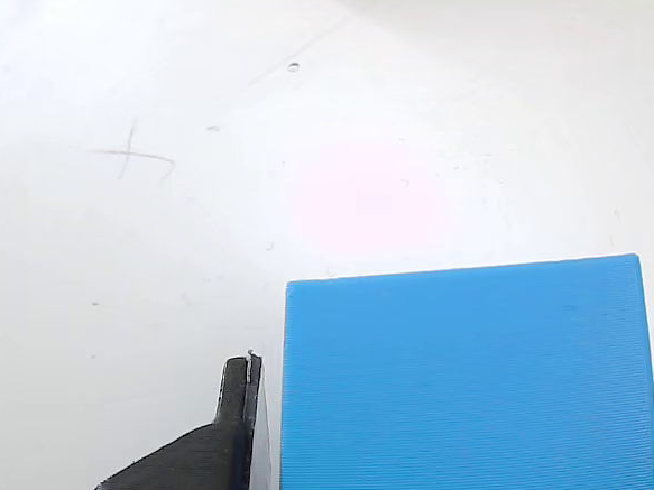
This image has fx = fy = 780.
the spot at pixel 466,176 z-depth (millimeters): 165
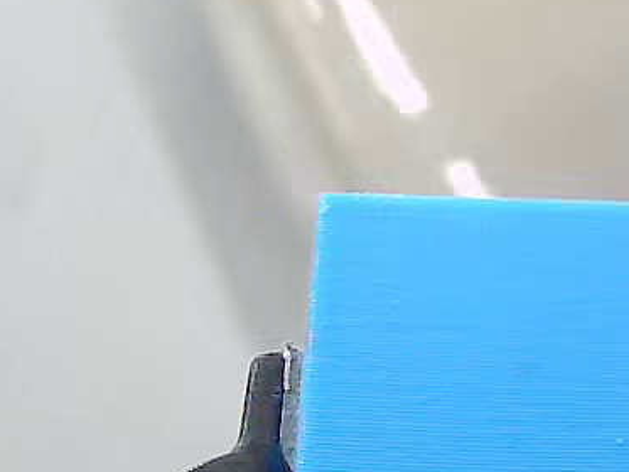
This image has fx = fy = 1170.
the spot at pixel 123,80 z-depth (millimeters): 347
